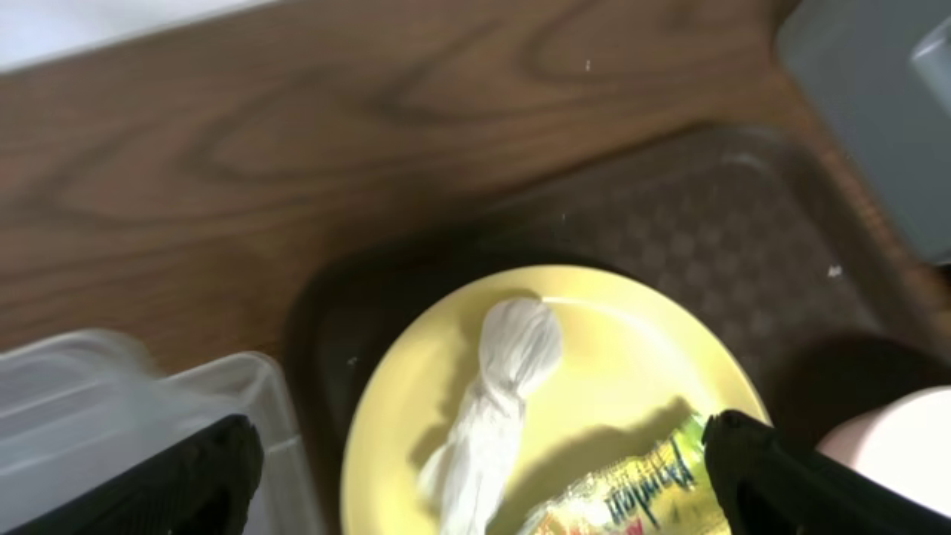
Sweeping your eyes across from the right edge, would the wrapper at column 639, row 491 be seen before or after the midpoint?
before
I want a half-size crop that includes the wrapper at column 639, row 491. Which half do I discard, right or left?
left
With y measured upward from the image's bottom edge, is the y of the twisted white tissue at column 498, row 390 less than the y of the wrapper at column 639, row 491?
no
